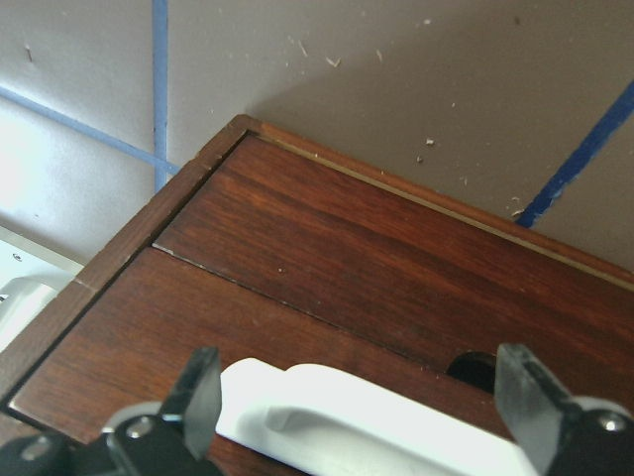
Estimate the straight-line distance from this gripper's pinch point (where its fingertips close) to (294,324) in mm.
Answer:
43

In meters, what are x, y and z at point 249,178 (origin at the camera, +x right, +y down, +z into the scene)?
(-0.040, -0.031, 0.246)

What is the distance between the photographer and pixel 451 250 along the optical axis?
0.247m

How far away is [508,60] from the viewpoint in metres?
0.214

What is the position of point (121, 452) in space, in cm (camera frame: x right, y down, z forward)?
(-4.0, 4.2, 9.0)

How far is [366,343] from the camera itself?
197mm

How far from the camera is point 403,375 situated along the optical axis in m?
0.189

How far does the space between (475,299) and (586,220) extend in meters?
0.084

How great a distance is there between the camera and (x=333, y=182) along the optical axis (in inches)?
10.21

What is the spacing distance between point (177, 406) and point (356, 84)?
0.190 m

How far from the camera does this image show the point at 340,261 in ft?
0.735

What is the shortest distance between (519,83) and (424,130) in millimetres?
52

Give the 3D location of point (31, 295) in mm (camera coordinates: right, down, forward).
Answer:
(-330, 65, 518)

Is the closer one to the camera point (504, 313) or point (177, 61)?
point (504, 313)

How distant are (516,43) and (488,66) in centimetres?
1.5

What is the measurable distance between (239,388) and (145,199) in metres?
0.252

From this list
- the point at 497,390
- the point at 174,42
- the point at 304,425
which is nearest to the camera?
the point at 497,390

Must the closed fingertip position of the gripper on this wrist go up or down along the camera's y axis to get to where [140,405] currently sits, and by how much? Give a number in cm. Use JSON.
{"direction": "down", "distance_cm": 1.9}

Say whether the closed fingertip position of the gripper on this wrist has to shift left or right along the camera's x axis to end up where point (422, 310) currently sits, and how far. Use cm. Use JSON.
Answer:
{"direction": "right", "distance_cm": 3.4}

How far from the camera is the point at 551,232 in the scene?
0.266 m

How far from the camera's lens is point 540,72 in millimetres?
212

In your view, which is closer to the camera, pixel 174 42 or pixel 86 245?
pixel 174 42

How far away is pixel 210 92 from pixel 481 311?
20.0cm

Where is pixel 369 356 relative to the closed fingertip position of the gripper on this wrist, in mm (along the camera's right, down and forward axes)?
(7, 11, 33)

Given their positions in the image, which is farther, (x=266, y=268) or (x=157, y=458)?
(x=266, y=268)

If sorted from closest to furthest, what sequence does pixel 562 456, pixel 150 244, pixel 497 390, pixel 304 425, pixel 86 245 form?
pixel 562 456, pixel 497 390, pixel 304 425, pixel 150 244, pixel 86 245

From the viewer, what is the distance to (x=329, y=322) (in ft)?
0.655
